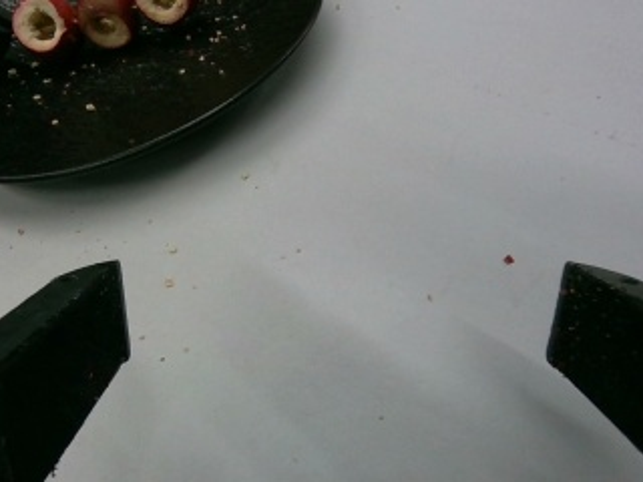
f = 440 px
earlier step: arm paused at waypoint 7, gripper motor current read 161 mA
What's the depth of the plate located at column 123, row 131 in this frame (meters)? Roughly is fine.
=> 0.17 metres.
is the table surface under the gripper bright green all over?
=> No, the table surface is white or light grey, with some crumbs on it.
In terms of distance to the camera, which is greater: the point at column 324, row 71 or the point at column 119, row 235?
=> The point at column 324, row 71.
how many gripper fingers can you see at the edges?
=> two fingers
How far off is the point at column 553, row 300 from whoever took this picture (meters)? Roughly is fine.
=> 0.12 metres.
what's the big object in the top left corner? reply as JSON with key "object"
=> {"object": "plate"}
Depth reading at the point at column 41, row 175 (meters)? Roughly is fine.
=> 0.15 metres.
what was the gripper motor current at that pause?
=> 161 mA
